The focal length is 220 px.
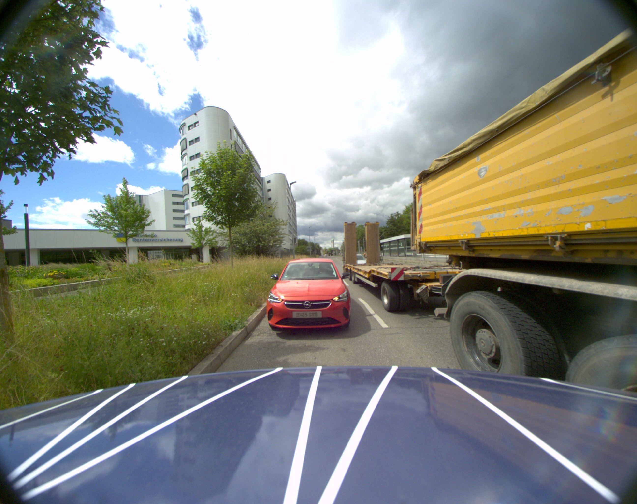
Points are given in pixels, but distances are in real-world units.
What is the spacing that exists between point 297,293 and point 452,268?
2.75 m

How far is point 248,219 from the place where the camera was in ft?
37.4

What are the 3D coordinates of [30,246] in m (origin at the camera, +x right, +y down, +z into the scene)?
(-35.83, -0.93, 27.74)

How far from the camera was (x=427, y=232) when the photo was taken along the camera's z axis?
318cm

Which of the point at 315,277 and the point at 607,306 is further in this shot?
the point at 315,277

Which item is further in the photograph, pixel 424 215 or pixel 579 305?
pixel 424 215

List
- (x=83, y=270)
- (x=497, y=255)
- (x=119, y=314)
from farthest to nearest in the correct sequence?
(x=83, y=270), (x=119, y=314), (x=497, y=255)

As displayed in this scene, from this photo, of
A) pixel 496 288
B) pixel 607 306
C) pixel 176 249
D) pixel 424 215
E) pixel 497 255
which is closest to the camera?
pixel 607 306

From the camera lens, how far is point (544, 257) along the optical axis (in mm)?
1623

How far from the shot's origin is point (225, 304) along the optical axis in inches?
233

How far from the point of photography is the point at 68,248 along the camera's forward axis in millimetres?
31369

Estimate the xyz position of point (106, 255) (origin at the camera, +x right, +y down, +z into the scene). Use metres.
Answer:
(-36.55, 0.19, 38.39)

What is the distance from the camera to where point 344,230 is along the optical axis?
47.0ft

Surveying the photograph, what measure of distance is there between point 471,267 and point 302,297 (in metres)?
2.79

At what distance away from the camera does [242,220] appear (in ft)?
36.0

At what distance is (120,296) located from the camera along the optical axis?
5.62 metres

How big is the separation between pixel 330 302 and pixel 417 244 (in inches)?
71.6

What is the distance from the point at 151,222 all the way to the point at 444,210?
20382 mm

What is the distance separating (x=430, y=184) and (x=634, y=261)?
7.33 ft

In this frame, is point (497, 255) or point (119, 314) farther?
point (119, 314)

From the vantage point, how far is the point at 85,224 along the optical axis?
14349mm

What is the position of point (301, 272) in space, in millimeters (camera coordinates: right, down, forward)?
(-532, 518, 6382)

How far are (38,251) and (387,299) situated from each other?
44387 mm
